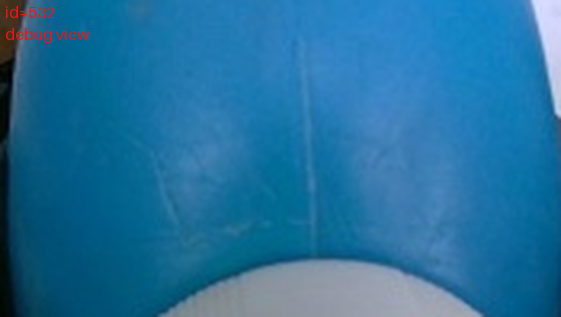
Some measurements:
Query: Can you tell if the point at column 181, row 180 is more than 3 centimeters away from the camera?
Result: Yes
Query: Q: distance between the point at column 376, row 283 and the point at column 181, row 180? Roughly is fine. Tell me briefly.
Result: They're about 2 centimeters apart.
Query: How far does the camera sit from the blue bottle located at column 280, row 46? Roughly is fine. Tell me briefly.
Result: About 7 centimeters from the camera.
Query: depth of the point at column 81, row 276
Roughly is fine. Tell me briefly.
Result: Its depth is about 7 centimeters.
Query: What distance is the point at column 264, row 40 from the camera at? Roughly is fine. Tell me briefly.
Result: It's about 7 centimeters away.
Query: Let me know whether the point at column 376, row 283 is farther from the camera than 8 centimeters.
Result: No
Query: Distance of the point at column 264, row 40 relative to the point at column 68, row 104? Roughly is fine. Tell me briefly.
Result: Just about 2 centimeters.
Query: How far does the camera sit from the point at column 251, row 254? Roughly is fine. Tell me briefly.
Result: That's 7 centimeters.
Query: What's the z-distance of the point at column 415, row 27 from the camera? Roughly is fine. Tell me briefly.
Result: About 7 centimeters.
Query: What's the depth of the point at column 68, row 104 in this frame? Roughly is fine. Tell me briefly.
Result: I'd estimate 7 centimeters.
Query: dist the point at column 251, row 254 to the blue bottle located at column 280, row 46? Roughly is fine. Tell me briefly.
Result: Straight line: 2 centimeters.
